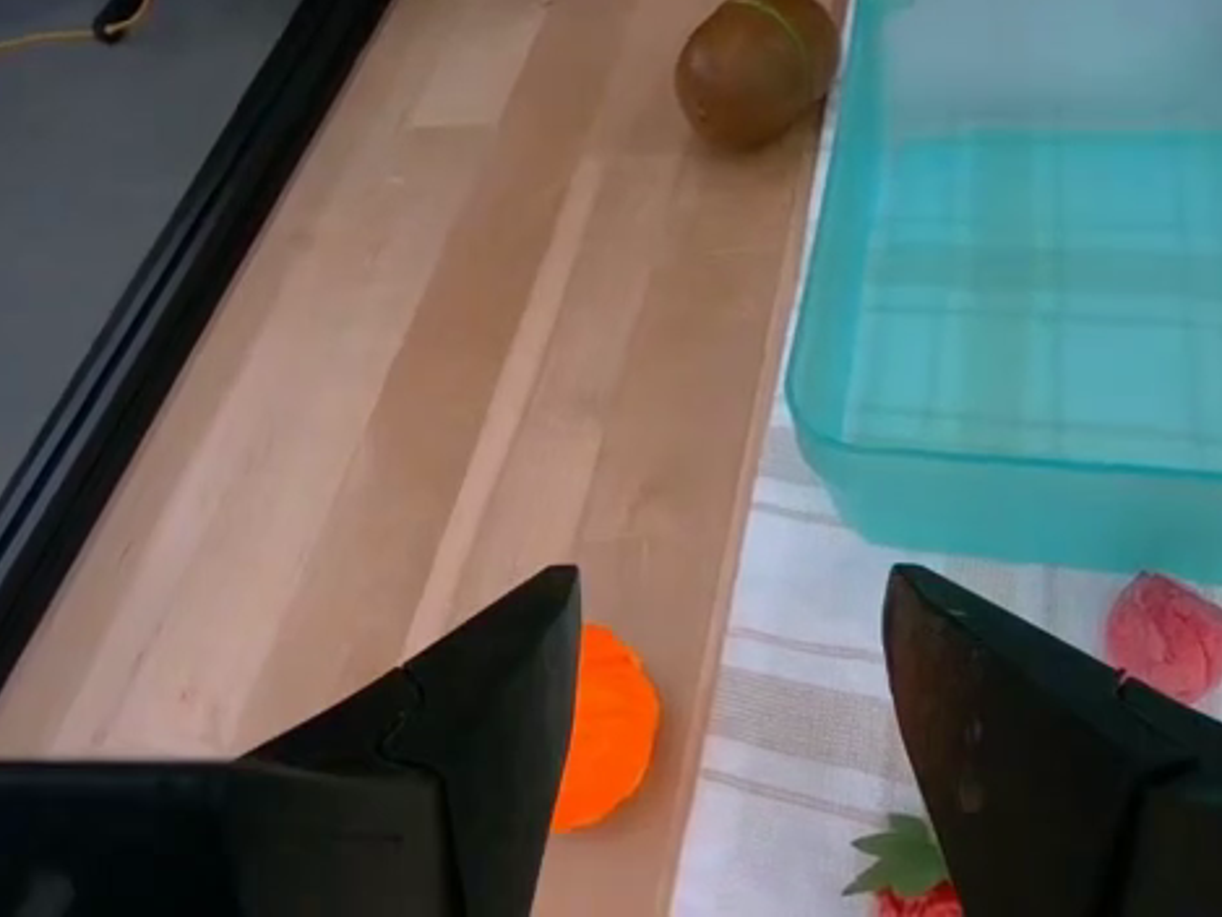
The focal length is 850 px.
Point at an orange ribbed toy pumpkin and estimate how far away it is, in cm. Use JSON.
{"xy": [616, 707], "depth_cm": 20.7}
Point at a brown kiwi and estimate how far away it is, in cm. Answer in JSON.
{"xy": [762, 53], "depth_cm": 30.1}
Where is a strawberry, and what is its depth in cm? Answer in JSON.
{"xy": [905, 879], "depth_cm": 19.3}
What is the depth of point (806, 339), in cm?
20.8
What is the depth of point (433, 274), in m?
0.340
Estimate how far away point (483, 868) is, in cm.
6.7
